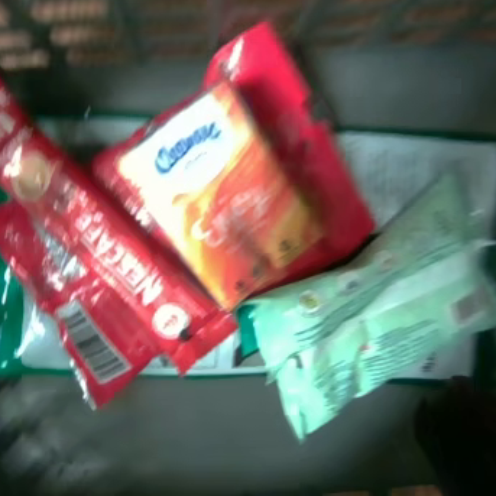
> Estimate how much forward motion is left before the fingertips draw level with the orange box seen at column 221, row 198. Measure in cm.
9.4
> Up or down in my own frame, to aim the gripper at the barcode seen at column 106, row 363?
down
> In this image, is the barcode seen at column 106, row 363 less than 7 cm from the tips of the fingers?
no
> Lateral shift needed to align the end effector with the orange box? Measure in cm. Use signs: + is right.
0.5
